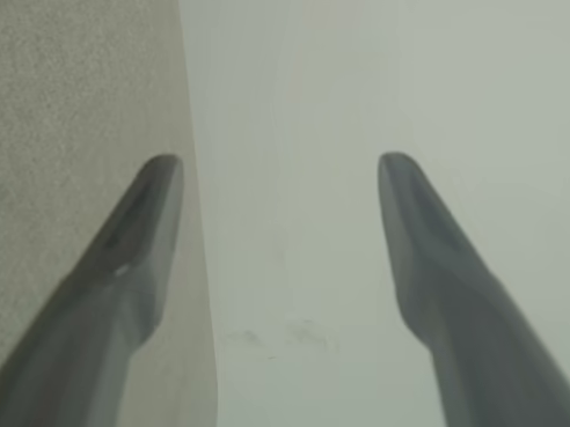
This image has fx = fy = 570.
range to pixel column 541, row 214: 74.1 cm.
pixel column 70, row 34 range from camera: 22.1 cm.
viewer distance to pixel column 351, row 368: 97.8 cm.
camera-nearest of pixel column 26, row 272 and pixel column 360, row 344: Pixel column 26, row 272.
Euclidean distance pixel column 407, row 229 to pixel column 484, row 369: 2.6 cm.
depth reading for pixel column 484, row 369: 7.1 cm.
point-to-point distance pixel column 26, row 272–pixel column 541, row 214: 68.1 cm.
